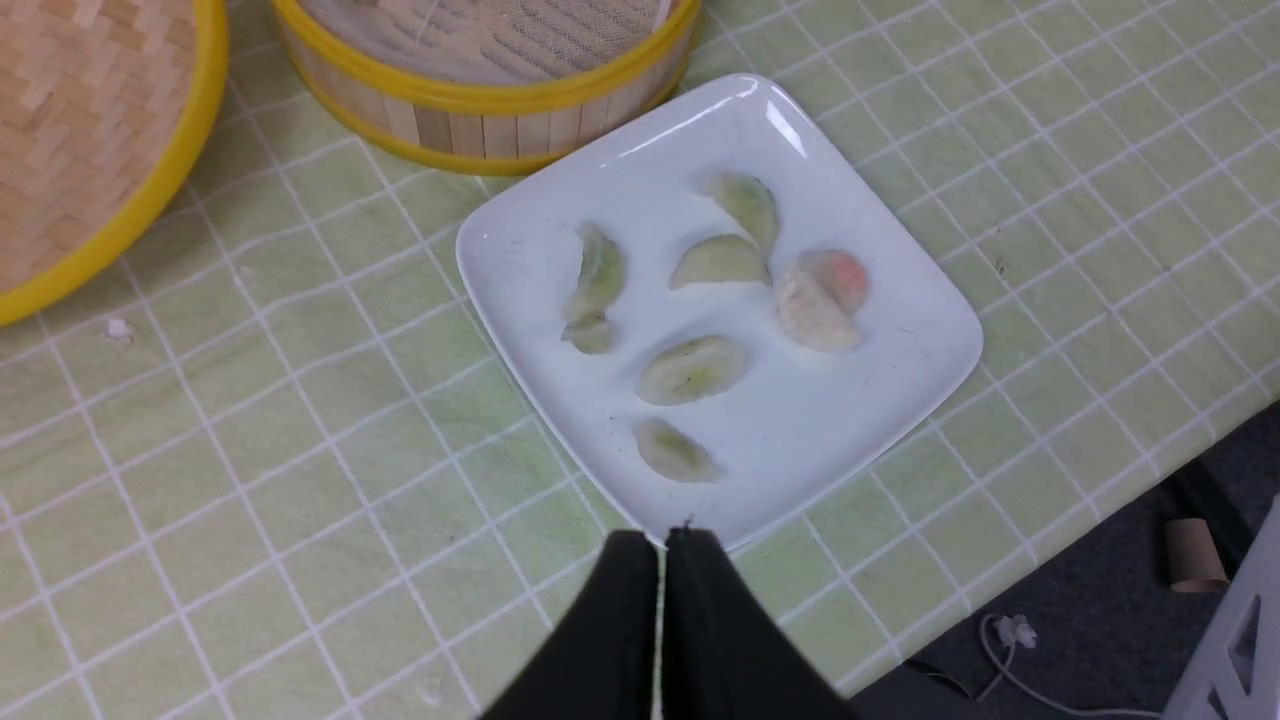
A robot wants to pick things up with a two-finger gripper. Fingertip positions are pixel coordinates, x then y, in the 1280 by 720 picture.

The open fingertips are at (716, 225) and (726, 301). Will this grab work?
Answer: Yes

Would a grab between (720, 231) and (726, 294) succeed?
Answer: Yes

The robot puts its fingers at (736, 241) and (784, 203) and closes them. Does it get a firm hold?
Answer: No

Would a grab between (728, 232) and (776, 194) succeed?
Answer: Yes

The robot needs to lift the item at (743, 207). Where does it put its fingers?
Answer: [[712, 229], [776, 181]]

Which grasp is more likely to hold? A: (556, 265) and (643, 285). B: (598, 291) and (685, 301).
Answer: A

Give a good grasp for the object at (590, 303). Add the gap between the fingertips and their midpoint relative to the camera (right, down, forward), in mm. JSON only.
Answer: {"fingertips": [[568, 368], [622, 233]], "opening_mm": 87, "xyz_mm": [-26, -40, 494]}

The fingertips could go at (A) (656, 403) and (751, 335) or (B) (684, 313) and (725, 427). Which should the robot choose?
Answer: B

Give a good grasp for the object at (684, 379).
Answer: [[676, 334], [703, 410]]

